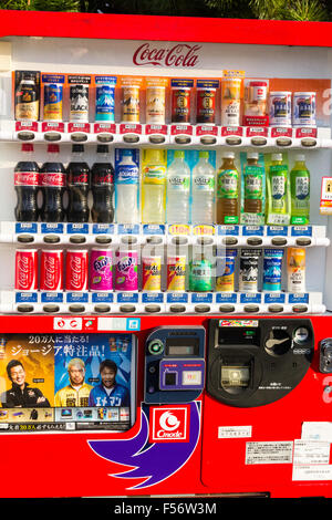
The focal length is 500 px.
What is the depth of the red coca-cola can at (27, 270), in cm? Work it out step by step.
Edge pixels: (26, 249), (26, 291)
Physical size ≈ 24.9 cm
Size in the image = 291 - 249 = 42 px
Distance = focal length * physical size / size in the image = 500 * 24.9 / 42 = 296.4 cm
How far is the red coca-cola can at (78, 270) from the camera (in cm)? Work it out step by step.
Edge pixels: (77, 249), (76, 291)
Physical size ≈ 25.5 cm
Size in the image = sqrt((77 - 76)^2 + (291 - 249)^2) = 42 px
Distance = focal length * physical size / size in the image = 500 * 25.5 / 42 = 303.6 cm
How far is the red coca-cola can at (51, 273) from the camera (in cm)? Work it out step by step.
Edge pixels: (52, 249), (51, 291)
Physical size ≈ 25.2 cm
Size in the image = sqrt((52 - 51)^2 + (291 - 249)^2) = 42 px
Distance = focal length * physical size / size in the image = 500 * 25.2 / 42 = 300.0 cm
